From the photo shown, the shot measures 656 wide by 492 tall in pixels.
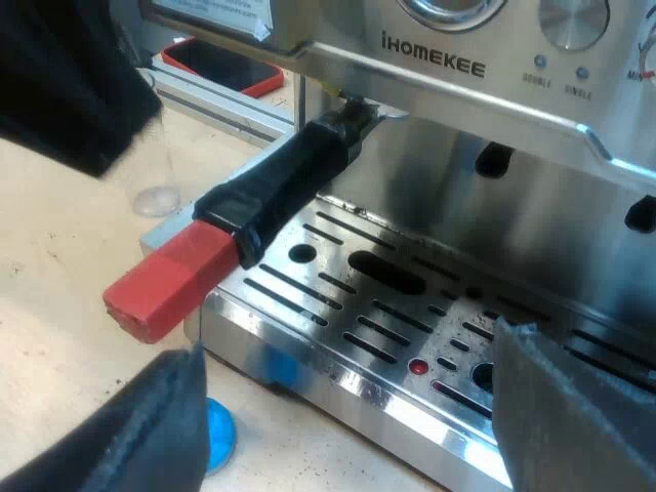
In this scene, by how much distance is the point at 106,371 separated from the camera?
42.3 centimetres

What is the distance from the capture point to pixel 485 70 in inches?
8.07

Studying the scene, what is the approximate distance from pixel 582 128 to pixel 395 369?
193 mm

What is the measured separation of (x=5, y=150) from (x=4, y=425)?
1.083 feet

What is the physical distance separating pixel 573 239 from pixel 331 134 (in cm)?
17.1

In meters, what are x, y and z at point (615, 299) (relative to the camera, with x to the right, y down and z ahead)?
(0.163, 0.025, 0.370)

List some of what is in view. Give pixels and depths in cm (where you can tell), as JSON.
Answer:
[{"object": "handle", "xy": [282, 190], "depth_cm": 25.1}, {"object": "faint measuring glass", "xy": [154, 169]}, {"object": "espresso machine", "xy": [492, 144]}, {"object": "drip tray", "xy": [338, 297], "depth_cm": 39.2}, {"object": "blue tamper", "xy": [217, 431], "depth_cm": 37.1}]

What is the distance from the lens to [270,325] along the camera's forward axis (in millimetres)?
379

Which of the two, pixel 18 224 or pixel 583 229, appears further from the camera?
pixel 18 224

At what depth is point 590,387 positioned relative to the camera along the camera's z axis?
90 millimetres

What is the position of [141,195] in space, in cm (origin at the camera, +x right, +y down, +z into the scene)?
(-16.6, -5.2, 53.3)

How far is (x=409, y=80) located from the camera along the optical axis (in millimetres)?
224

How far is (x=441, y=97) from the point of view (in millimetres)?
221

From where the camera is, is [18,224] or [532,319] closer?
[532,319]

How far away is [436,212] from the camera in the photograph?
1.353 ft

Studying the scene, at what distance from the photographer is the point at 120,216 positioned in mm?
543

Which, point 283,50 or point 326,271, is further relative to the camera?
point 326,271

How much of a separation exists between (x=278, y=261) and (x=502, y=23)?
0.25 meters
